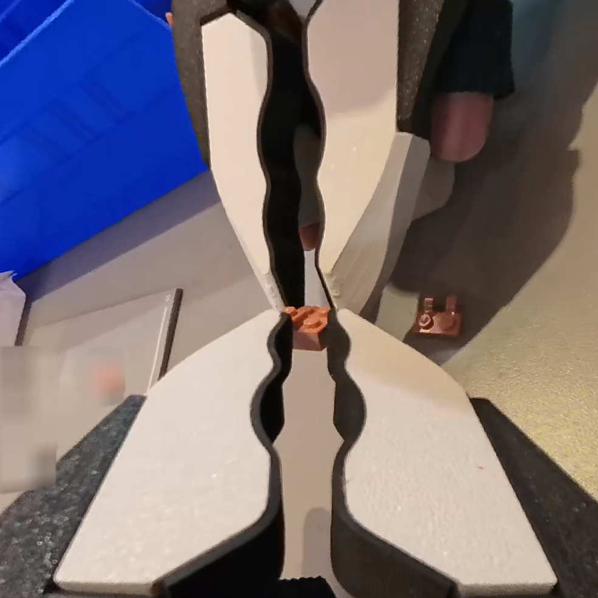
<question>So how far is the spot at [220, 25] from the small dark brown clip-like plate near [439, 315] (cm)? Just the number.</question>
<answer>11</answer>
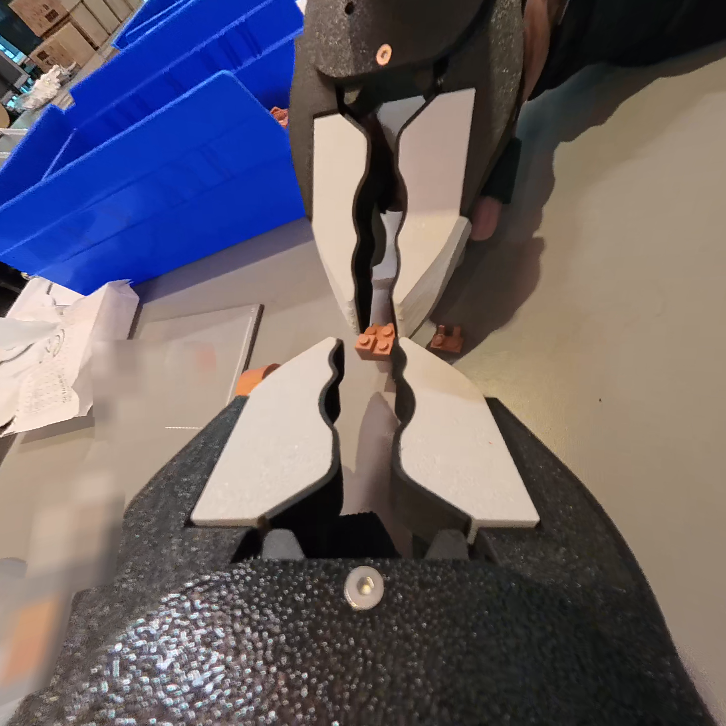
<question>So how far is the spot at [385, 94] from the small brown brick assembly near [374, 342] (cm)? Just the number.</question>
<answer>10</answer>
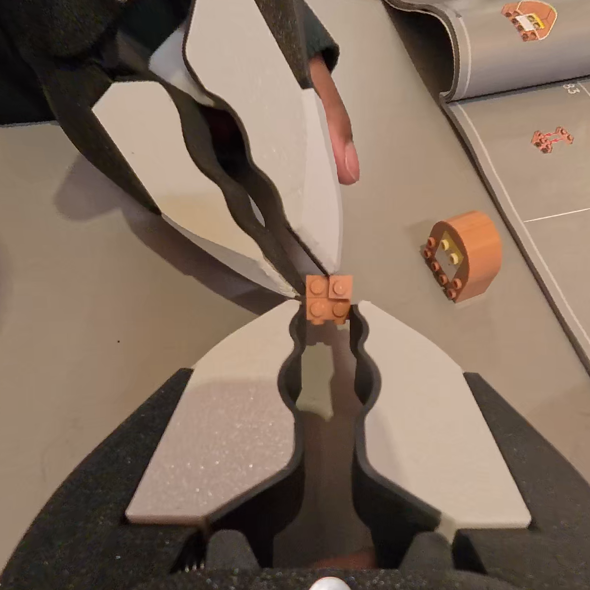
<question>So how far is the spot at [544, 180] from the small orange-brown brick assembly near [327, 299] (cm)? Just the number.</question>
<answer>15</answer>
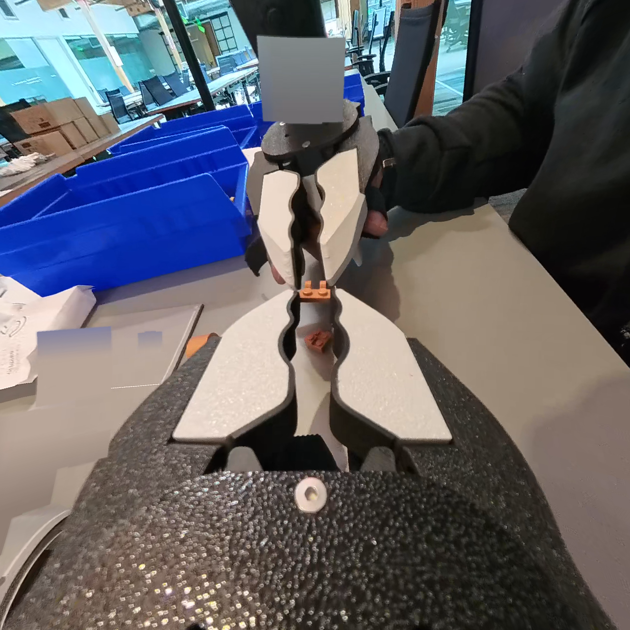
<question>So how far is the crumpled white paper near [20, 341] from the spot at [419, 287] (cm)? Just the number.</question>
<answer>38</answer>
